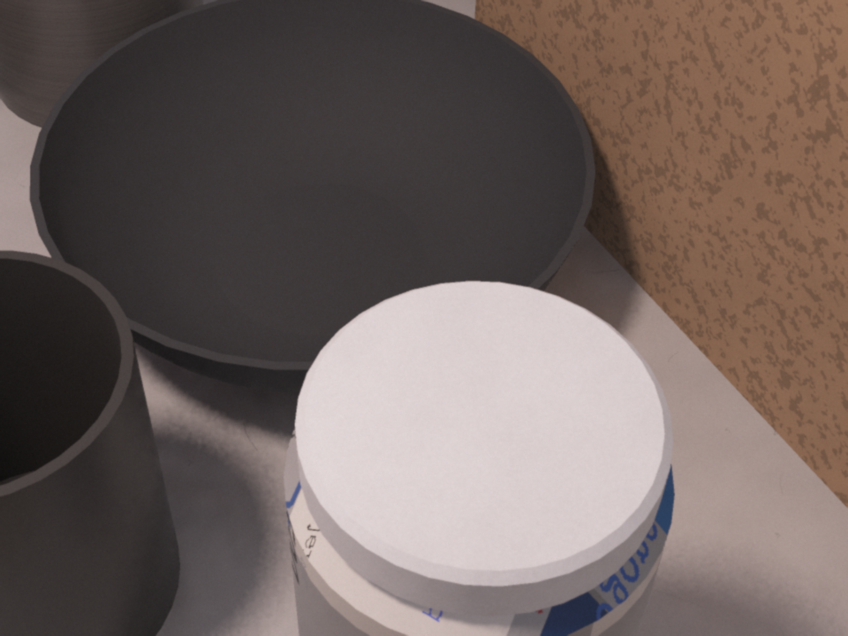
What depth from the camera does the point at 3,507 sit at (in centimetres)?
30.7

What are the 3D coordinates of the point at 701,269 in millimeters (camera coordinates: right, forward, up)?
(93, 448, 16)

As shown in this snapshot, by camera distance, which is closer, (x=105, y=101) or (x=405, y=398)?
(x=405, y=398)

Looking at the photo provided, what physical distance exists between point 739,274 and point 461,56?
0.145 m

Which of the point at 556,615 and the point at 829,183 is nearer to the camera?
the point at 556,615

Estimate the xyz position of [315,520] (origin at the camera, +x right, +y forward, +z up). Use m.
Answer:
(-0.021, 0.260, -0.039)

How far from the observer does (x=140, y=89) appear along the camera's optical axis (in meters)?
0.496

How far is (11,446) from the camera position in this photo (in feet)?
1.351

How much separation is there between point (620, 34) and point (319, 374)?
217 mm

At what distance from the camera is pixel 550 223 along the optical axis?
464mm

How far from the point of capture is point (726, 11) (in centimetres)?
38.6

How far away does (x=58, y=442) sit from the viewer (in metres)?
0.415

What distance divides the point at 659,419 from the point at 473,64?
271 mm

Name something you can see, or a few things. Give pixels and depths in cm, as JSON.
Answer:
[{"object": "bowl", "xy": [306, 174], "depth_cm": 51.7}]

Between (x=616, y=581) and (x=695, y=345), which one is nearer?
(x=616, y=581)

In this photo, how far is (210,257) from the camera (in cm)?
48.7

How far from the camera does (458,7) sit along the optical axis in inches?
23.54

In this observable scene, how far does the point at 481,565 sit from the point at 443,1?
406 millimetres
